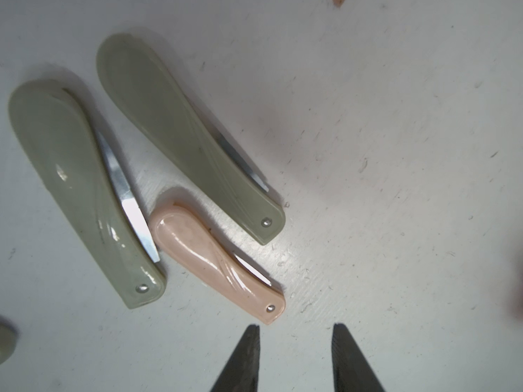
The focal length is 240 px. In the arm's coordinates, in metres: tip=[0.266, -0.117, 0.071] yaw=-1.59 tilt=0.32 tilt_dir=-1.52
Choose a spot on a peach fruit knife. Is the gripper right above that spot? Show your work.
Peach fruit knife: pixel (219, 262)
Where the gripper would land: (249, 243)
Offset right in the image ≈ -0.019 m
Offset up in the image ≈ -0.003 m
Image right, in the arm's axes = (cos(yaw), sin(yaw)) = (cos(-1.59), sin(-1.59)) = (-0.019, -1.000)
Image up, in the arm's axes = (-sin(yaw), cos(yaw)) = (1.000, -0.019)
Move = offset right × image right + offset up × image up = -0.019 × (-0.019, -1.000) + (-0.003) × (1.000, -0.019) = (-0.003, 0.019) m
New position = tip + move = (0.266, -0.117) + (-0.003, 0.019) = (0.263, -0.098) m
Length of the move = √((-0.003)² + 0.019²) = 0.019 m
Lined up (within 0.02 m)? 0.019 < 0.02, so yes
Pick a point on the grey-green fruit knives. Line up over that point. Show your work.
Grey-green fruit knives: pixel (83, 196)
Where the gripper would land: (249, 243)
Offset right in the image ≈ -0.069 m
Offset up in the image ≈ 0.042 m
Image right, in the arm's axes = (cos(yaw), sin(yaw)) = (cos(-1.59), sin(-1.59)) = (-0.019, -1.000)
Image up, in the arm's axes = (-sin(yaw), cos(yaw)) = (1.000, -0.019)
Move = offset right × image right + offset up × image up = -0.069 × (-0.019, -1.000) + 0.042 × (1.000, -0.019) = (0.043, 0.068) m
New position = tip + move = (0.266, -0.117) + (0.043, 0.068) = (0.309, -0.049) m
Length of the move = √(0.043² + 0.068²) = 0.080 m
Lined up before the move (within 0.02 m)? 0.080 ≥ 0.02, so no
